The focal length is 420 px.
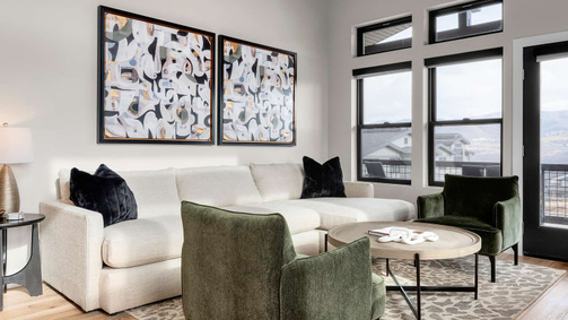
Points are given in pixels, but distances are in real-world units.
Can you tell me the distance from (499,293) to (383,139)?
103 inches

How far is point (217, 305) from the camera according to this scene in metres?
1.77

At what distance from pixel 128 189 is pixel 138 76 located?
3.67ft

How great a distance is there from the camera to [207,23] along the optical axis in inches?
168

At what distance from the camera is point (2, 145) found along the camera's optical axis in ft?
9.31

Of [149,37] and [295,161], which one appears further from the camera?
[295,161]

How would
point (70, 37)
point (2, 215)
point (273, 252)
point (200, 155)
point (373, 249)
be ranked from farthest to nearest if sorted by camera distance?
point (200, 155)
point (70, 37)
point (2, 215)
point (373, 249)
point (273, 252)

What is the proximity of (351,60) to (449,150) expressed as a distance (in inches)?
66.9

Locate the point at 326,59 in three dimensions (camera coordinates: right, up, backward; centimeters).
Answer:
(58, 136, -558)

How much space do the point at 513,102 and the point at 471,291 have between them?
6.73 feet

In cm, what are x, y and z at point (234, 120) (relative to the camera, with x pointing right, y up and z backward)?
(-53, 43, -452)

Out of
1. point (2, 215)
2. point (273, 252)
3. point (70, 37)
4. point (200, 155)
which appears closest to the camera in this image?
point (273, 252)

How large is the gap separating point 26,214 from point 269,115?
2.61 metres

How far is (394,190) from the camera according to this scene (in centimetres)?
502

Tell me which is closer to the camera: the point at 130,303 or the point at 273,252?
the point at 273,252

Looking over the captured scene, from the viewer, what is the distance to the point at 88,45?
3499 millimetres

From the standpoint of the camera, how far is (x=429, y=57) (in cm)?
459

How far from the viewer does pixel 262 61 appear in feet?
15.6

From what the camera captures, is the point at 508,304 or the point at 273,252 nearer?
the point at 273,252

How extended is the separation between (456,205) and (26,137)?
353cm

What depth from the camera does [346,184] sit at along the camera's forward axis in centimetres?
476

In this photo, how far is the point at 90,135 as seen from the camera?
3.55m

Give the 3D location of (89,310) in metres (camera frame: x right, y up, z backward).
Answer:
(-1.19, -0.92, -2.67)
